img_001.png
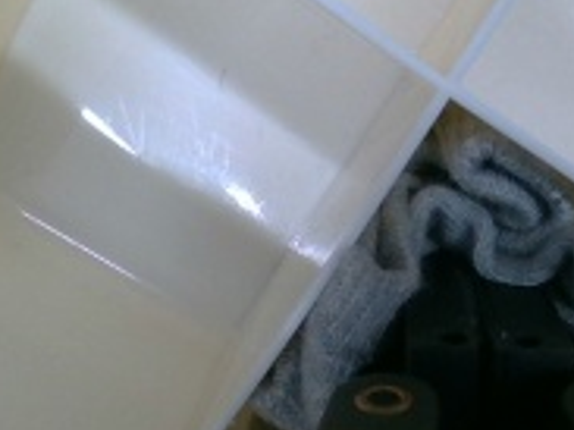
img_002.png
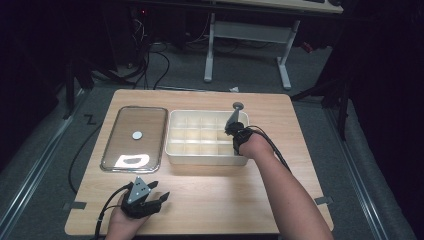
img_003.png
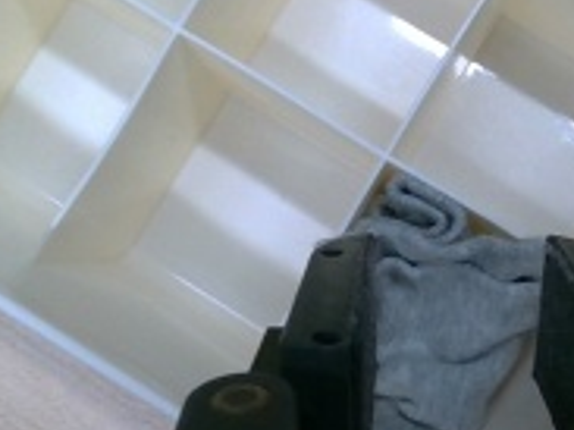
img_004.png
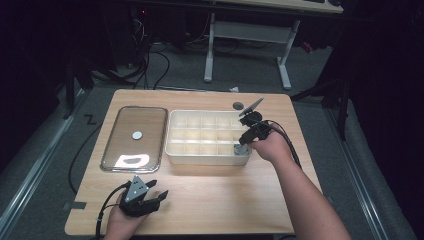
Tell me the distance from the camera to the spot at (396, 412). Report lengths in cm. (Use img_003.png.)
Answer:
16.2 cm
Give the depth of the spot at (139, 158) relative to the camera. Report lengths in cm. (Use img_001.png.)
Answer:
12.3 cm
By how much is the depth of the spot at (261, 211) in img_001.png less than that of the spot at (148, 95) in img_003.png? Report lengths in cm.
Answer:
5.3 cm
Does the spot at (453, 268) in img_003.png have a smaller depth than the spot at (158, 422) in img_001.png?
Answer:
no
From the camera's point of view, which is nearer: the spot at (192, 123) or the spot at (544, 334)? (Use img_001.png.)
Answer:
the spot at (544, 334)
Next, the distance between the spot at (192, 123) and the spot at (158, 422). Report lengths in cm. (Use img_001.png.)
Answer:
4.9 cm
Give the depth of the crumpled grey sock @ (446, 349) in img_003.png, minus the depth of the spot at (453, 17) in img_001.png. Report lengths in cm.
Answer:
5.5 cm
